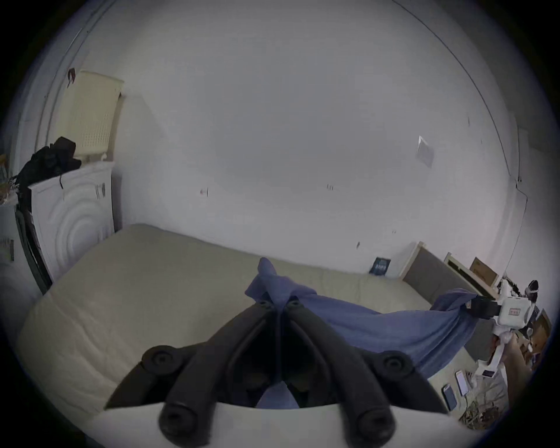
Find the depth of pixel 217,130. I need it in mm. Answer in a sentence. -> The estimated depth of pixel 217,130 from the camera is 695 mm.
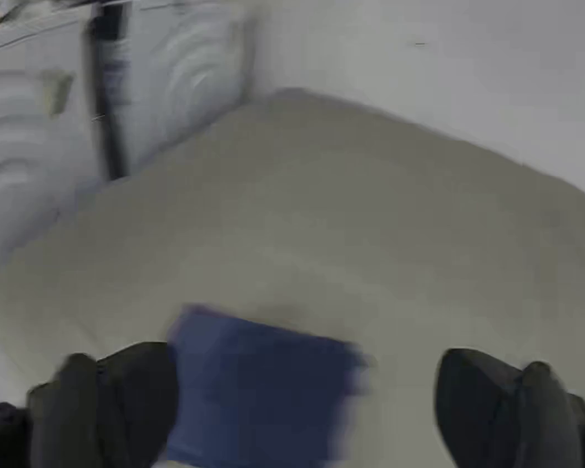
Find the depth of pixel 115,78. I need it in mm. Answer in a sentence. -> The estimated depth of pixel 115,78 from the camera is 591 mm.
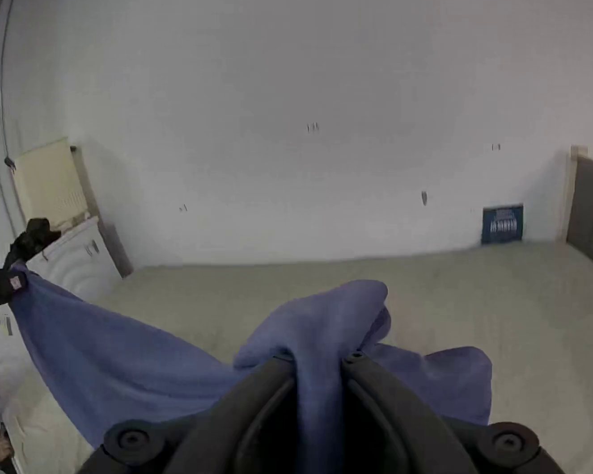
Find the depth of pixel 469,287. I need it in mm. Answer in a sentence. -> The estimated depth of pixel 469,287 from the camera is 573 mm.
